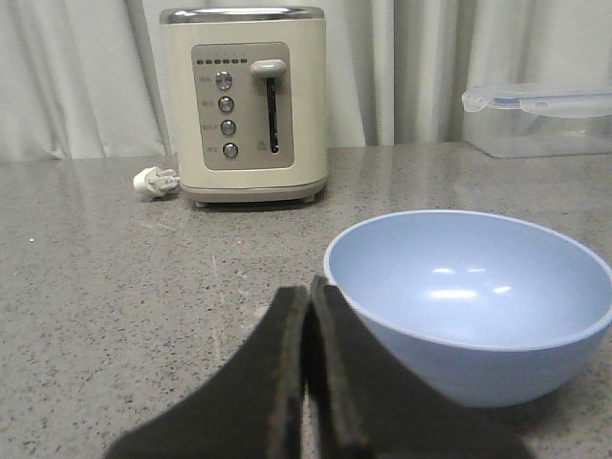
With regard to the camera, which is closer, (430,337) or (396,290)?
(430,337)

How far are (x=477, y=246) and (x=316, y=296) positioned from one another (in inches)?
8.02

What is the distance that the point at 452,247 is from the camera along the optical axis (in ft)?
0.956

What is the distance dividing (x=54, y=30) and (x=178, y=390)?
584 mm

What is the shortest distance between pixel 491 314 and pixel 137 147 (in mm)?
564

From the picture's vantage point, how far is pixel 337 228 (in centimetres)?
41.4

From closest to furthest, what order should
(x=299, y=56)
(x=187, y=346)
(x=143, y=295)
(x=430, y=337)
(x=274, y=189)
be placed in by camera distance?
(x=430, y=337) < (x=187, y=346) < (x=143, y=295) < (x=299, y=56) < (x=274, y=189)

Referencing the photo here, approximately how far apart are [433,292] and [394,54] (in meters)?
0.480

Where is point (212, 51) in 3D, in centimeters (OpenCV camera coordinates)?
(-7.9, -13.3, 39.8)

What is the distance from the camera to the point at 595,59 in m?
0.683

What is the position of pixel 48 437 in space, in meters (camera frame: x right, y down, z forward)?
(-0.116, 0.103, 0.211)

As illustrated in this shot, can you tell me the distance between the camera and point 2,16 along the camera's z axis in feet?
2.038

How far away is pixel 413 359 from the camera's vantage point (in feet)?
0.631

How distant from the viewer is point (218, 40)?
1.296 ft

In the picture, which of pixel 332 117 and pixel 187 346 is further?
pixel 332 117

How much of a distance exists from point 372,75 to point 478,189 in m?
0.265

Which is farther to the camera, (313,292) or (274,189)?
(274,189)

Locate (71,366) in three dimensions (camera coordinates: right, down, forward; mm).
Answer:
(-127, 86, 255)

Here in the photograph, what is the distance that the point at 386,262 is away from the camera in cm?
28.5

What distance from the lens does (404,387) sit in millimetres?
71

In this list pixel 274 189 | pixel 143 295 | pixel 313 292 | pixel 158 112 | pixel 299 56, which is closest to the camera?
pixel 313 292

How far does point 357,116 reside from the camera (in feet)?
2.260
